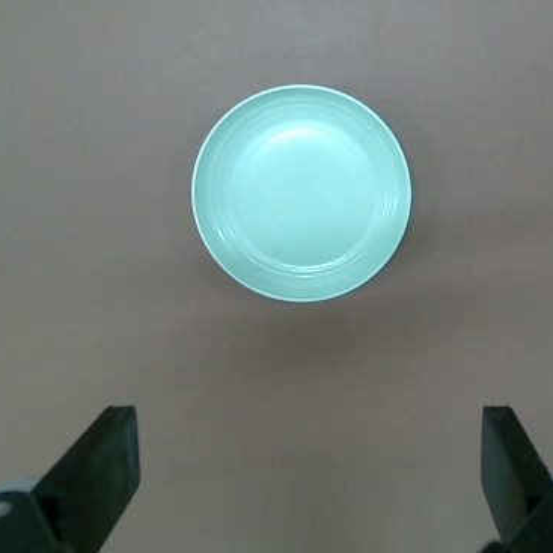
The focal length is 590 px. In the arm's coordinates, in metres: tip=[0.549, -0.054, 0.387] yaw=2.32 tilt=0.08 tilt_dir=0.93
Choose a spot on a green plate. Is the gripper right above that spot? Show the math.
Green plate: pixel (302, 193)
Going straight down, the gripper lands at: (331, 196)
Offset right in the picture: about -0.028 m
Offset up in the picture: about 0.003 m
Picture right, in the arm's axes = (cos(yaw), sin(yaw)) = (cos(2.32), sin(2.32)) = (-0.681, 0.732)
Picture up, in the arm's axes = (-sin(yaw), cos(yaw)) = (-0.732, -0.681)
Move = offset right * picture right + offset up * picture up = -0.028 * (-0.681, 0.732) + 0.003 * (-0.732, -0.681) = (0.017, -0.023) m
Goal = tip + move = (0.549, -0.054) + (0.017, -0.023) = (0.566, -0.077) m
Distance to move = sqrt(0.017^2 + (-0.023)^2) = 0.029 m
Lined up (within 0.02 m)? 0.029 >= 0.02, so no
